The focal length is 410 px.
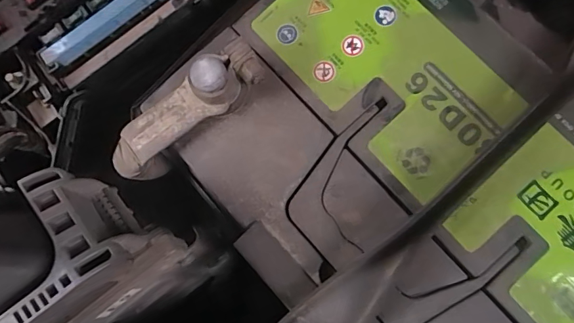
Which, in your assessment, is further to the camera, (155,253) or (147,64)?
(147,64)

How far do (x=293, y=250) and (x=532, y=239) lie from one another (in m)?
0.107

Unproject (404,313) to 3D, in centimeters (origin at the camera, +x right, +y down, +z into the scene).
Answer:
(5.2, 6.7, 18.2)

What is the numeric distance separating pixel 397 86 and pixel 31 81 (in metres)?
0.194

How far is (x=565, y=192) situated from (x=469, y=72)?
0.069 m

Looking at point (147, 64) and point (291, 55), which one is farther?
point (147, 64)

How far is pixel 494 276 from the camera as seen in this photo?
0.182m

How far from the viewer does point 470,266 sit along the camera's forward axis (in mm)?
181

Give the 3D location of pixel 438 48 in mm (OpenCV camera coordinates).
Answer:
(73, -55, 195)

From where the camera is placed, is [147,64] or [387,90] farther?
[147,64]

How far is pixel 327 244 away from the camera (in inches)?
7.44

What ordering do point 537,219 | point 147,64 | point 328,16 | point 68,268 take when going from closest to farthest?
point 68,268, point 537,219, point 328,16, point 147,64

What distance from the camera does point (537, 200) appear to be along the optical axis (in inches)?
7.16

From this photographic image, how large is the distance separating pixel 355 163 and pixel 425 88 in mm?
49

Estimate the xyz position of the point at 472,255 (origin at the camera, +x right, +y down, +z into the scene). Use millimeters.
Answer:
(83, 41, 182)

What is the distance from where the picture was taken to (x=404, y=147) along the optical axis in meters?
0.190

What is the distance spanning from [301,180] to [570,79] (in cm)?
13.1

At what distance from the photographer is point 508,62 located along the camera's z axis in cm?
19.2

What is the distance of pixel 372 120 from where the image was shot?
195 millimetres

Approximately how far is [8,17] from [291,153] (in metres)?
0.185

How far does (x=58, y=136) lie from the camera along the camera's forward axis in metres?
0.235

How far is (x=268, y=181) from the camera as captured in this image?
0.195 metres

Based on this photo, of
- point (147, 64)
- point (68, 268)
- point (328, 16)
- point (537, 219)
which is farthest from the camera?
point (147, 64)
